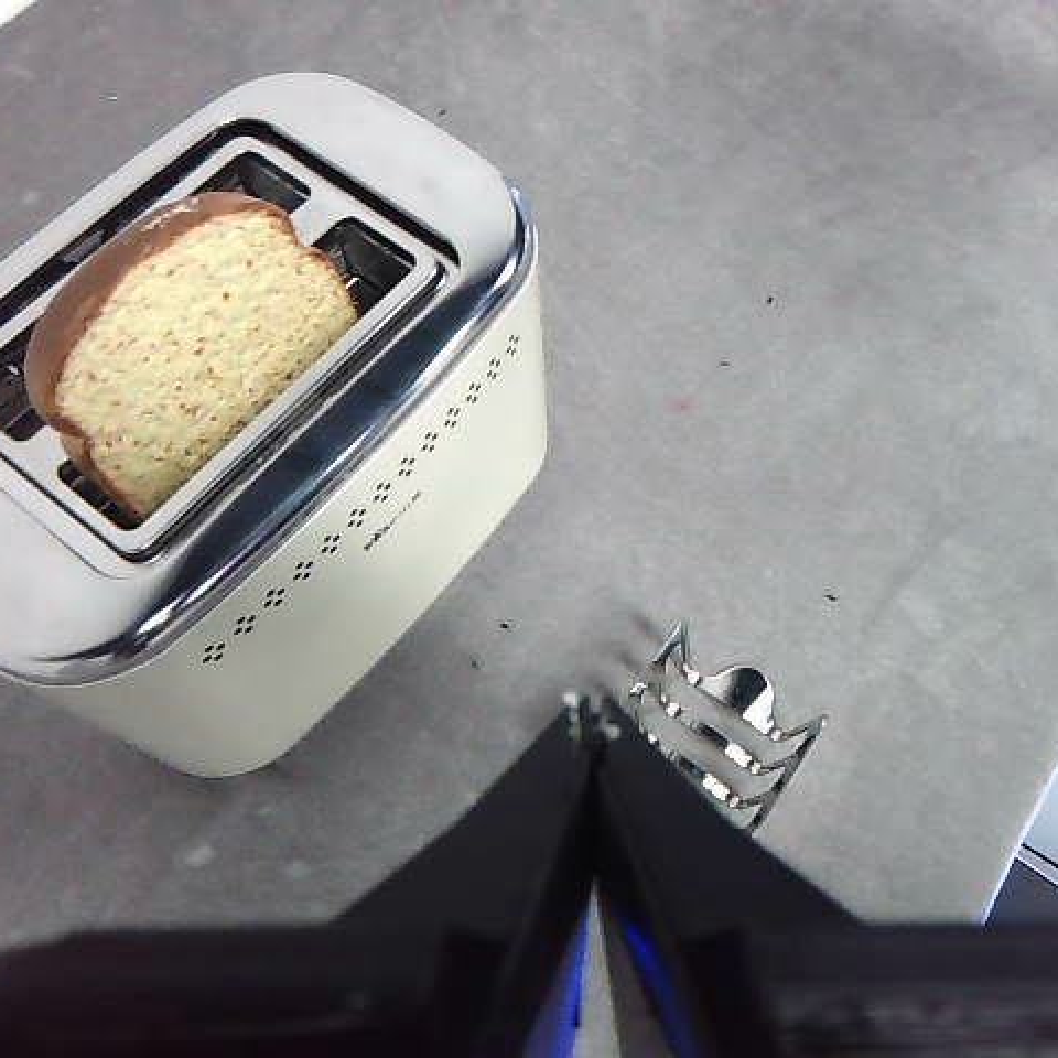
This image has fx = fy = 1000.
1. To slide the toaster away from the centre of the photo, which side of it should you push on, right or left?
right
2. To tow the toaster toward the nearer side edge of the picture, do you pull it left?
yes
